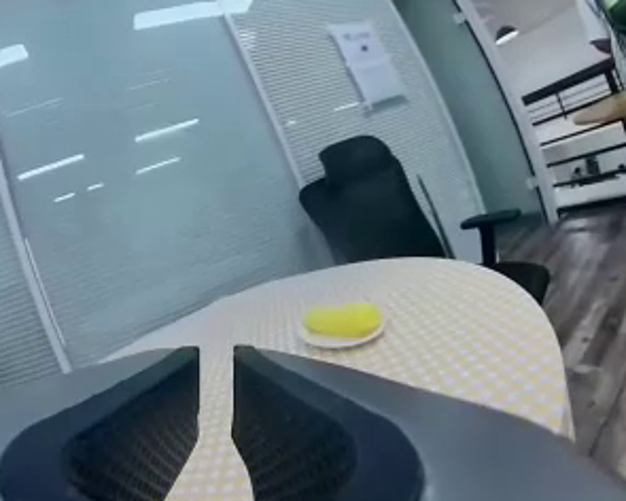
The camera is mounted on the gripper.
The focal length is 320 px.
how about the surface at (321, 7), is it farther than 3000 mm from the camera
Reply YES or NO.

NO

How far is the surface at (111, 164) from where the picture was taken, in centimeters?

roughly 94.9 cm

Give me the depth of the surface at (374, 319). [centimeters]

roughly 52.9 cm

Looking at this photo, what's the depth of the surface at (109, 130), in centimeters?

roughly 93.9 cm

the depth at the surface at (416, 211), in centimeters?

roughly 137.6 cm

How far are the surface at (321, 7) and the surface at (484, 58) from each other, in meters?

roughly 1.484 m

